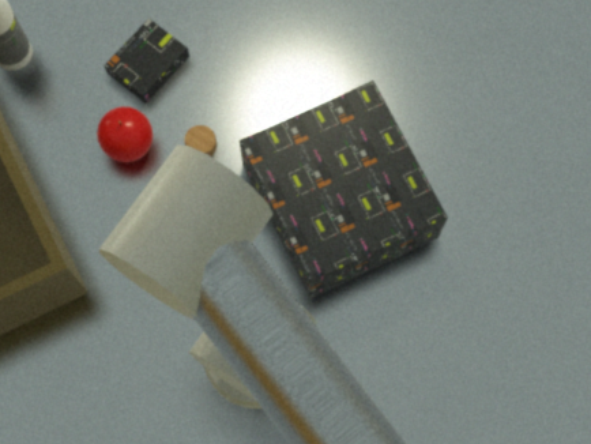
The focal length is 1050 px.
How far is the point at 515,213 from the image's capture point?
131.0cm

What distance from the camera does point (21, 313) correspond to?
4.042 feet

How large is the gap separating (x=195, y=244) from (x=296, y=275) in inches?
19.22

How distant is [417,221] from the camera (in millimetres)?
1216

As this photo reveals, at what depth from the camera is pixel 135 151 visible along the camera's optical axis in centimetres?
128.8

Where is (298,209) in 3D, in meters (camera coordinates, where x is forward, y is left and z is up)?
(1.220, -0.004, 0.015)

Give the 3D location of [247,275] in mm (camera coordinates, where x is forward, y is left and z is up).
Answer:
(817, 37, -42)

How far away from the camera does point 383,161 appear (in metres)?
1.237

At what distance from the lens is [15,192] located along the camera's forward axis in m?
1.315

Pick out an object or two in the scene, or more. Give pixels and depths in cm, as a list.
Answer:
- box [147, 60]: 134.3 cm

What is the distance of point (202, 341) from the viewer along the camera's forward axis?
3.648 ft

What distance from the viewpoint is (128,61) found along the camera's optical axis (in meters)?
1.342
